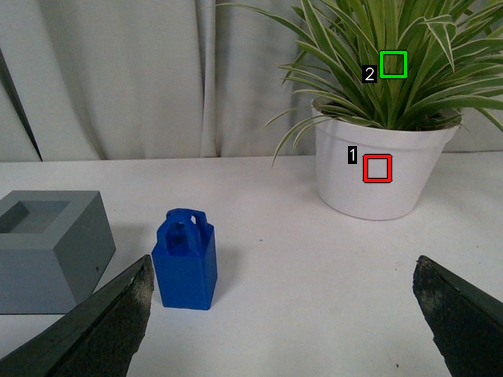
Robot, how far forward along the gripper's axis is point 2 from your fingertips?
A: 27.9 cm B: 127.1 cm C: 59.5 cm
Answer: A
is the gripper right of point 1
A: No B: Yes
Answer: A
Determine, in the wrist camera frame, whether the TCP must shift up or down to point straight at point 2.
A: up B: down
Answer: A
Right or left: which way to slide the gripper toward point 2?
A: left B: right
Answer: B
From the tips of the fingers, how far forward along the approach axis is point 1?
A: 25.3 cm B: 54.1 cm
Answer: A
